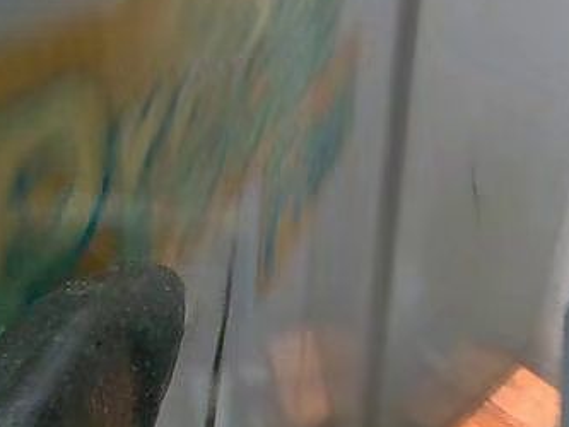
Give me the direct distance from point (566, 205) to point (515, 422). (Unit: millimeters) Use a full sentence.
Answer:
The real-world distance between point (566, 205) and point (515, 422) is approximately 297 millimeters.
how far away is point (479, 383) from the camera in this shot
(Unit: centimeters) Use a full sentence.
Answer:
Point (479, 383) appears at a camera distance of 86.8 centimeters.
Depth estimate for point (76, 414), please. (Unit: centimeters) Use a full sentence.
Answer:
Along the camera's viewing axis, point (76, 414) is 7.0 centimeters out.
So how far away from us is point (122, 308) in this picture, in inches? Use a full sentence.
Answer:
The range from the camera to point (122, 308) is 3.2 inches.
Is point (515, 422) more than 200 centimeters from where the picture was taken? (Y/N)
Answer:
N.
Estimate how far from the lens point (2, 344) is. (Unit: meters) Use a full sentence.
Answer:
In camera coordinates, point (2, 344) has a depth of 0.071 meters.
